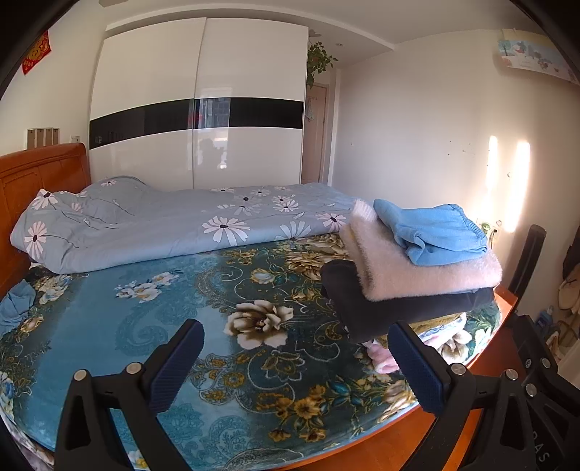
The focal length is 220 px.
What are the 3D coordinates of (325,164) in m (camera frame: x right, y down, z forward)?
(0.576, -1.616, 3.744)

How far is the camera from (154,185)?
165.4cm

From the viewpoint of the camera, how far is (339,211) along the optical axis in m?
1.058

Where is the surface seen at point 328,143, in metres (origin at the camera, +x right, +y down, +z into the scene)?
(0.626, -1.967, 3.566)

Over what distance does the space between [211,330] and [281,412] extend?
9.58 inches

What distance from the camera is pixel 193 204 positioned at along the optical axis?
1171 millimetres

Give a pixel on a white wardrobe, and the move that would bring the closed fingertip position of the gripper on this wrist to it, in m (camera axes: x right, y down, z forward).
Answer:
(196,109), offset (-0.845, -1.306, 1.377)

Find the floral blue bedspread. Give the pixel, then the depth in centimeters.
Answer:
(145, 319), 46.1 centimeters

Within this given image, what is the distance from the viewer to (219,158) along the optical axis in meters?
1.804

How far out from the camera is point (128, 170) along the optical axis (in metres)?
1.478

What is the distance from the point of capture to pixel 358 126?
9.360 feet

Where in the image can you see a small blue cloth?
[16, 303]

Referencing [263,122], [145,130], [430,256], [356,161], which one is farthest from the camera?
[356,161]

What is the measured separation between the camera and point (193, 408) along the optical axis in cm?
28.6

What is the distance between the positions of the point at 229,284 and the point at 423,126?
244.6cm

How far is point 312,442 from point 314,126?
4.076 meters

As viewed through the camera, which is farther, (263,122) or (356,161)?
(356,161)

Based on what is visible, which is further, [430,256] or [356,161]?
[356,161]

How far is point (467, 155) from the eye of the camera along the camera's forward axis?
1407 mm

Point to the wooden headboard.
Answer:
(40, 170)

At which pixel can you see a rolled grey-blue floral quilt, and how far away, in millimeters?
[163,225], 867 millimeters

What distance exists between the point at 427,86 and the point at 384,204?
2391 millimetres
